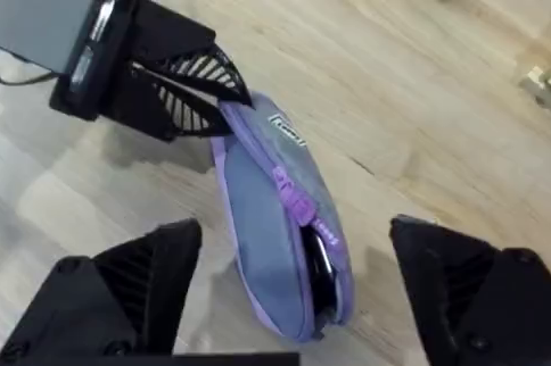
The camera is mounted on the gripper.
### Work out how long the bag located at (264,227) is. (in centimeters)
18.3 centimeters.

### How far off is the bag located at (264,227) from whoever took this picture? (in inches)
12.3 inches.

